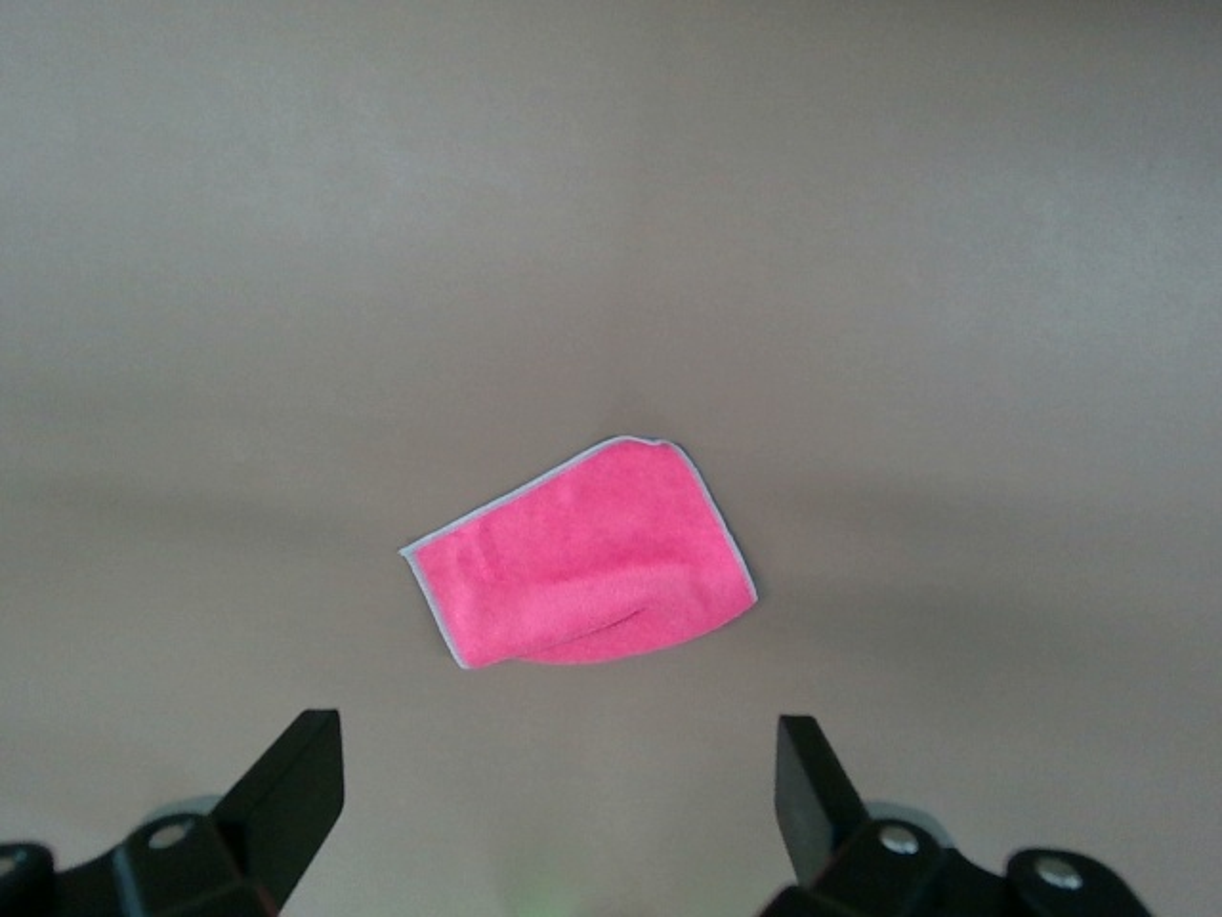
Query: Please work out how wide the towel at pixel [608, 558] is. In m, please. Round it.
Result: The estimated width of the towel at pixel [608, 558] is 0.16 m.
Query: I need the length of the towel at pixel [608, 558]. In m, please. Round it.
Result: Taking its longest dimension, the towel at pixel [608, 558] measures about 0.24 m.
